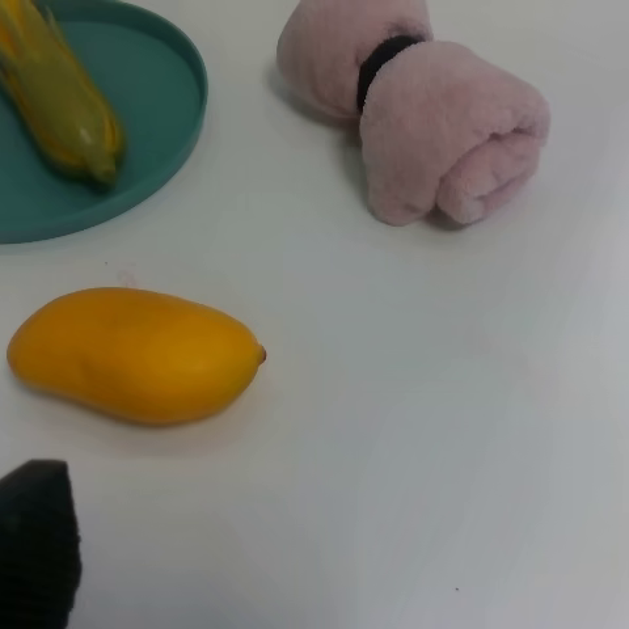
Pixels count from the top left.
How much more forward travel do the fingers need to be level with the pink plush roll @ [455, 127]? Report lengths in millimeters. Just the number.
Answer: 325
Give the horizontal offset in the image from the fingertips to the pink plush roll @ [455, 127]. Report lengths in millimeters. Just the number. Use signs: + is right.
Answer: +52
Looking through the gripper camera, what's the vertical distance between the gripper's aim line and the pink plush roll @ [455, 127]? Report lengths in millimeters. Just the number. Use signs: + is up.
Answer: +3
